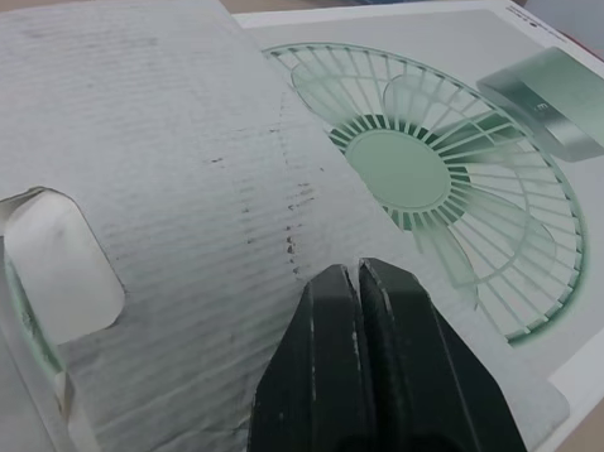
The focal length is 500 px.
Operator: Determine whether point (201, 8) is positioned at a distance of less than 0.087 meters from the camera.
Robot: no
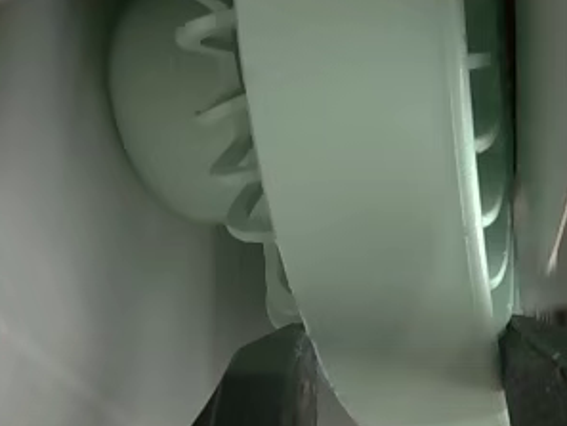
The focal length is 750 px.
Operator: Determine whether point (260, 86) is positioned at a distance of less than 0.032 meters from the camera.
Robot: no
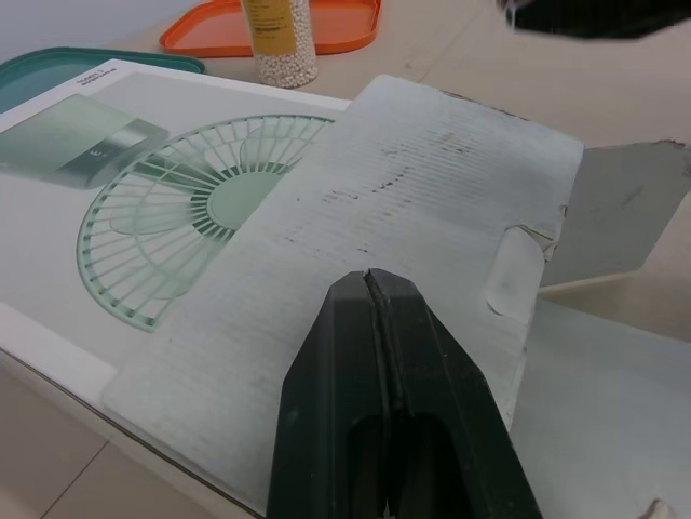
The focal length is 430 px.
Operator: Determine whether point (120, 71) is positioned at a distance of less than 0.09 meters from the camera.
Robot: no
